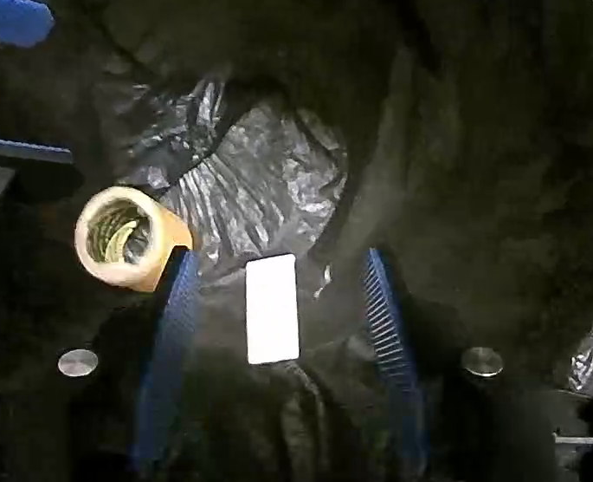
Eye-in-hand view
Prompt: Measure how far pixel (x=545, y=254) and pixel (x=401, y=89) are from each other. Answer in inches.
Response: 4.0 inches

Prompt: Which is further off, pixel (x=433, y=234) or pixel (x=520, y=217)?
Response: pixel (x=433, y=234)

Prompt: Quick one: depth of pixel (x=406, y=394) (inches)?
Response: 3.4 inches

Prompt: Does pixel (x=401, y=89) appear deeper in the image than pixel (x=81, y=427)?
Response: yes

Prompt: How much distance separates the camera from pixel (x=271, y=225) (inches)?
Response: 10.5 inches

Prompt: Please tell me the depth of pixel (x=545, y=254) as seen from the camera. Answer in inches.
Response: 4.9 inches

